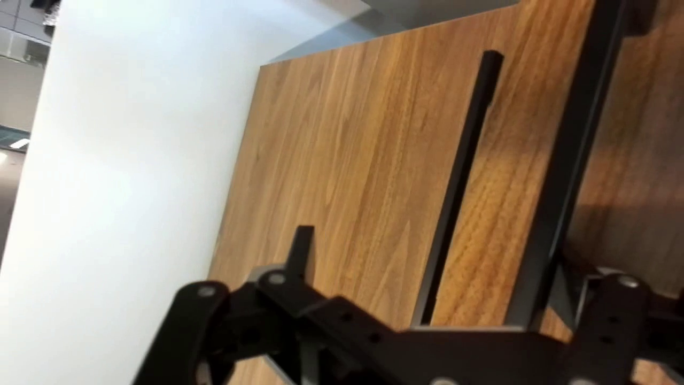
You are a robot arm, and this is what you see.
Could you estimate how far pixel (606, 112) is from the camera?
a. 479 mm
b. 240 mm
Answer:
b.
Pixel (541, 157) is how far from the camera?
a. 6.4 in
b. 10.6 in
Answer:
b.
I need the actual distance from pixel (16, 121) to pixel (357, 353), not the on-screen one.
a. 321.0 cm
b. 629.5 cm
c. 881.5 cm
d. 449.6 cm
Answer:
b.
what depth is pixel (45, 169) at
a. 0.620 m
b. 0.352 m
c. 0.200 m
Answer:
a.
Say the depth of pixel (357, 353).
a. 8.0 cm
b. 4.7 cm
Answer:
a.
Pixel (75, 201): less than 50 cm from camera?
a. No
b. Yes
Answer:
a.
